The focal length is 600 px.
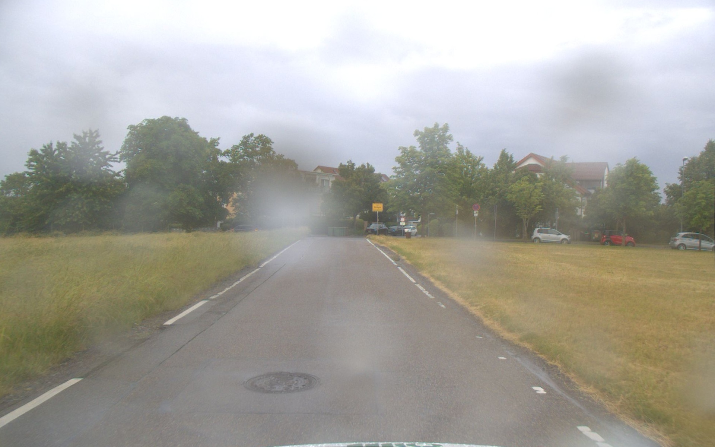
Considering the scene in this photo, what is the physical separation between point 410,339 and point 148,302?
16.6ft

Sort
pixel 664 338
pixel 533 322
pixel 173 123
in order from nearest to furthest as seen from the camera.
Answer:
pixel 664 338
pixel 533 322
pixel 173 123

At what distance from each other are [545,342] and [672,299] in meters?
5.27

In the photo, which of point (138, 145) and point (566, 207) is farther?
point (566, 207)

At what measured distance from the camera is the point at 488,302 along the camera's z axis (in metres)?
11.4

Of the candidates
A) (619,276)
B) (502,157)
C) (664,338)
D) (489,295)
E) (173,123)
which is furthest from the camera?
(502,157)

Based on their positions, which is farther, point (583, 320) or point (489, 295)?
point (489, 295)

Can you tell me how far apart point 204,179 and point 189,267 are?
52088mm

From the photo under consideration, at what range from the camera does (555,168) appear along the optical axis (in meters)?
67.6

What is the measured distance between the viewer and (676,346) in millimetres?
7188

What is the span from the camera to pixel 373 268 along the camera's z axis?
1914 centimetres

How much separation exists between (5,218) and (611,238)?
50070 millimetres

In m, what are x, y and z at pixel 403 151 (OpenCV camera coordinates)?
(3.54, -5.86, 53.70)

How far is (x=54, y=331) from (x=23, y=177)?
162ft

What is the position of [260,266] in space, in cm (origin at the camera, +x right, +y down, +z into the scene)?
(-347, 151, 2029)

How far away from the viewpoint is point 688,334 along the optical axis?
25.6 feet

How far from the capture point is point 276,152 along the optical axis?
60.0 m

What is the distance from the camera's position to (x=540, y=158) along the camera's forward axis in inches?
3024

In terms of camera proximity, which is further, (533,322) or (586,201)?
(586,201)

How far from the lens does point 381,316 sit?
9878mm

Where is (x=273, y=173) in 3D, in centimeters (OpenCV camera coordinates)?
(-870, -431, 5809)

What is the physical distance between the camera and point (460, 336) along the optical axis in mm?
8360

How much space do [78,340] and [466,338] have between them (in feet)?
16.3
